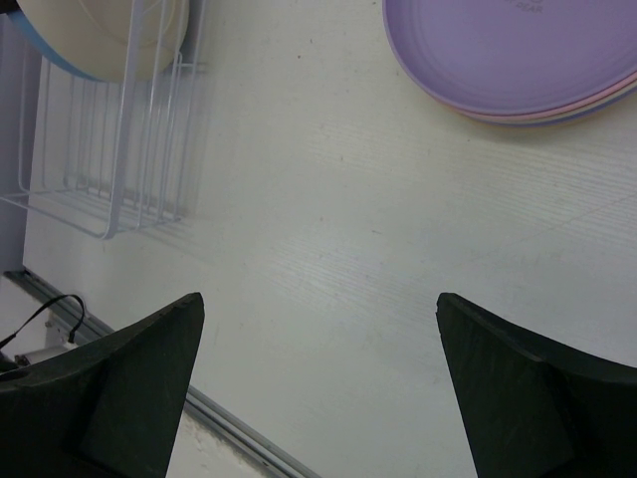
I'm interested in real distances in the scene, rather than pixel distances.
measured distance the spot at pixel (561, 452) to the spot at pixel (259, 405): 43.3 centimeters
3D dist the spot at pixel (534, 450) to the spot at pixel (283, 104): 40.7 centimeters
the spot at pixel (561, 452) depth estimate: 7.3 centimeters
